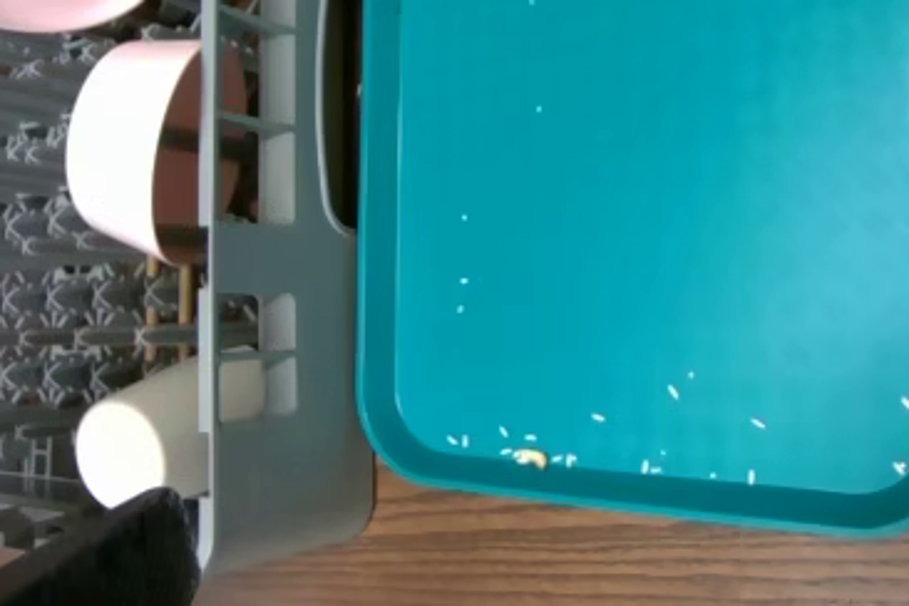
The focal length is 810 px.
**Does the end effector need a leftward or rightward shift to align with the teal tray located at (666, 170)?**
right

**How much reach is still needed along the approach axis to get level with the teal tray? Measure in inches. No need to be exact. Digits only.**
11

